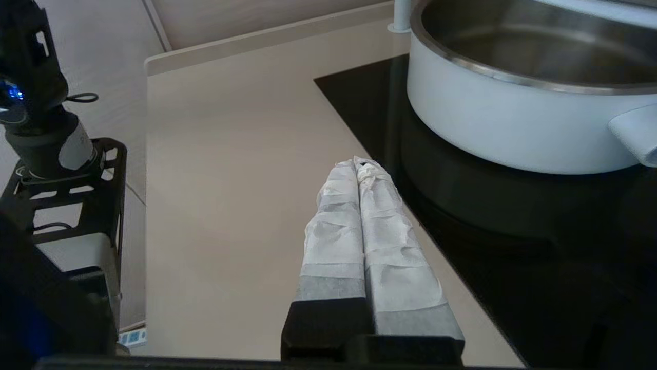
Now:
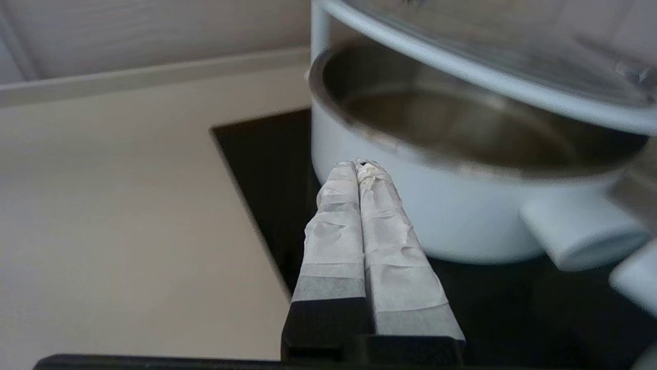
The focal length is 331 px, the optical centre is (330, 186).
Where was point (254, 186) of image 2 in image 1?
[360, 123]
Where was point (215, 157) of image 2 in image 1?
[323, 102]
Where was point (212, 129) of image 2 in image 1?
[315, 79]
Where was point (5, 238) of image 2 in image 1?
[188, 163]
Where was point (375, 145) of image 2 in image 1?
[475, 71]
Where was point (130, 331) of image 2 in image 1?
[291, 220]
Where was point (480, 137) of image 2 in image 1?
[568, 72]
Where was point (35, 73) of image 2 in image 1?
[169, 45]
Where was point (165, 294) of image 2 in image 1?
[309, 198]
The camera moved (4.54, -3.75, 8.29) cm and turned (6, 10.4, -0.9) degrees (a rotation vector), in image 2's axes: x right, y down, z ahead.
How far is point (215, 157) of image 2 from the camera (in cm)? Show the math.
Same point in image 1: (323, 102)
Lens distortion: small
Without the rotation = (323, 102) rotated by (-6, -10.4, 0.9) degrees = (264, 136)
Shift in x = 264 - 215 = 49 px
Pixels from centre = 264 - 330 = -66 px
Depth = (focal length * move right - pixels from centre * move ahead) / shift = (331 * 4.54 - (-66) * 8.29) / 49 = (1502.74 - (-547.14)) / 49 = 2049.88 / 49 = 41.8 cm
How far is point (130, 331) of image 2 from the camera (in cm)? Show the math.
Same point in image 1: (291, 220)
Lens distortion: small
Without the rotation = (291, 220) rotated by (-6, -10.4, 0.9) degrees = (226, 257)
Shift in x = 226 - 130 = 96 px
Pixels from centre = 226 - 330 = -104 px
Depth = (focal length * move right - pixels from centre * move ahead) / shift = (331 * 4.54 - (-104) * 8.29) / 96 = (1502.74 - (-862.16)) / 96 = 2364.9 / 96 = 24.6 cm
